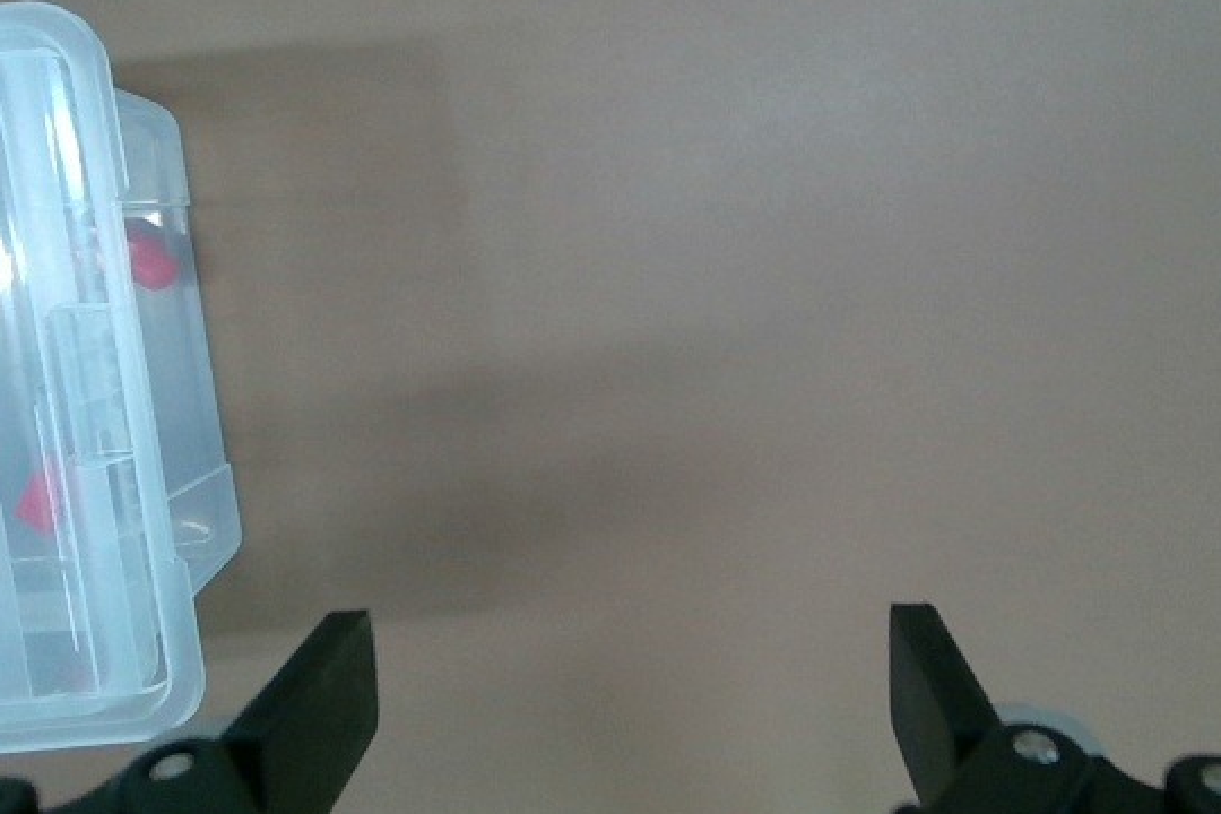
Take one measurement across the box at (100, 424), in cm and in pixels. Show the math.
True size ≈ 37.7 cm
Opposite edges: (100, 44), (100, 742)
Size in the image = 742 - 44 = 698 px
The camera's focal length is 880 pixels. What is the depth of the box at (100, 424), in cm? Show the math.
Depth = focal length × true size / size in the image = 880 × 37.7 / 698 = 47.5 cm
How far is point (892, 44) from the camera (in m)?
0.603
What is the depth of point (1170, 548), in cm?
64.1
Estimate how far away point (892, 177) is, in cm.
61.3
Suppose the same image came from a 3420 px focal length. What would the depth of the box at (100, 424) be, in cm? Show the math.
Depth = focal length × true size / size in the image = 3420 × 37.7 / 698 = 184.7 cm
